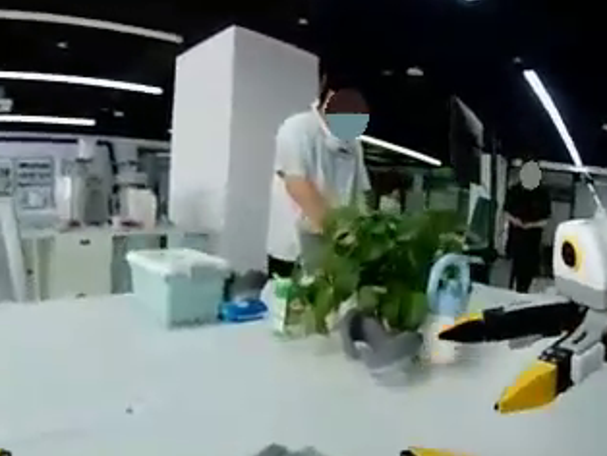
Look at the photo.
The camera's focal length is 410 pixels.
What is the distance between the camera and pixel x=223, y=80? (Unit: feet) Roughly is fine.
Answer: 11ft
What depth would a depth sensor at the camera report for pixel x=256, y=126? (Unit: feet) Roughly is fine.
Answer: 12ft
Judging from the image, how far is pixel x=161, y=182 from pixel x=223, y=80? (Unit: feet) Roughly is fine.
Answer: 10ft
